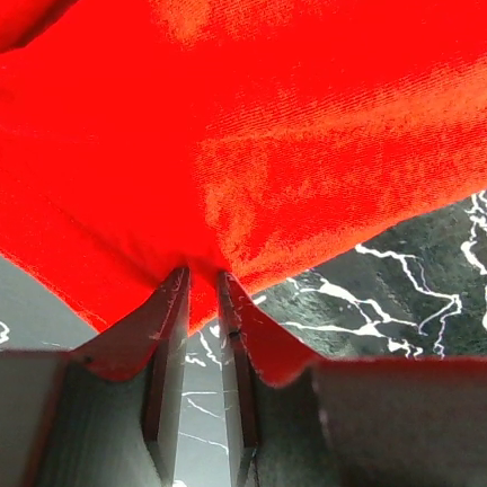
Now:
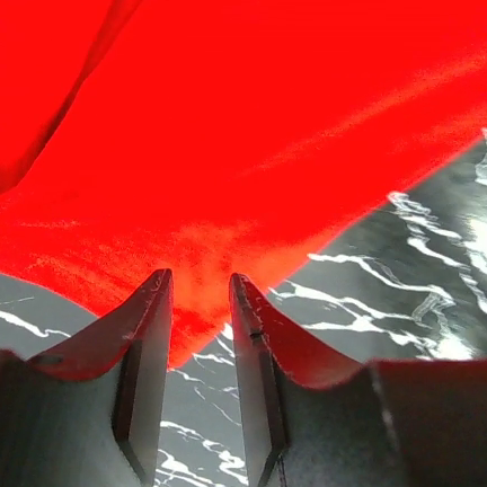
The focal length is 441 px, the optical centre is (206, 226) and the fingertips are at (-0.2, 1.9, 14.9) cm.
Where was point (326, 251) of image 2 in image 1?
[374, 243]
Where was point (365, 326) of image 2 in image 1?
[369, 330]
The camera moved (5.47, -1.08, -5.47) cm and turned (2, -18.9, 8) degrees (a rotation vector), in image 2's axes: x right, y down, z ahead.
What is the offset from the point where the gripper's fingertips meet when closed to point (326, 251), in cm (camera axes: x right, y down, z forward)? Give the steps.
In image 1: (374, 243)
Lens distortion: small
With the camera's turn undone = (374, 243) rotated by (-2, 18.9, -8) degrees = (575, 223)
Disparity in x = 575 − 326 = 249 px
Pixels from centre = 575 − 206 = 369 px
Depth = (focal length × move right − pixels from centre × move ahead) ÷ disparity = (441 × 5.47 − 369 × (-5.47)) ÷ 249 = (2412.27 − (-2018.43)) ÷ 249 = 4430.7 ÷ 249 = 17.8 cm
Right of the camera = (x − centre x) × depth ÷ focal length = (326 − 206) × 17.8 ÷ 441 = 4.8 cm
Down from the camera = (y − centre y) × depth ÷ focal length = (251 − 226) × 17.8 ÷ 441 = 1.0 cm
Offset = (right, down, depth) − fingertips = (4.8, 1.0, 17.8) − (-0.2, 1.9, 14.9) = (5.0, -0.9, 2.9) cm
Between the fingers? no
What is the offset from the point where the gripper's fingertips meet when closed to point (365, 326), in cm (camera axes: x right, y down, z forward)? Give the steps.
In image 1: (369, 330)
Lens distortion: small
With the camera's turn undone = (369, 330) rotated by (-2, 18.9, -8) degrees = (587, 330)
Disparity in x = 587 − 365 = 222 px
Pixels from centre = 587 − 206 = 381 px
Depth = (focal length × move right − pixels from centre × move ahead) ÷ disparity = (441 × 5.47 − 381 × (-5.47)) ÷ 222 = (2412.27 − (-2084.07)) ÷ 222 = 4496.34 ÷ 222 = 20.3 cm
Right of the camera = (x − centre x) × depth ÷ focal length = (365 − 206) × 20.3 ÷ 441 = 7.3 cm
Down from the camera = (y − centre y) × depth ÷ focal length = (326 − 226) × 20.3 ÷ 441 = 4.6 cm
Offset = (right, down, depth) − fingertips = (7.3, 4.6, 20.3) − (-0.2, 1.9, 14.9) = (7.5, 2.7, 5.4) cm
Between the fingers? no
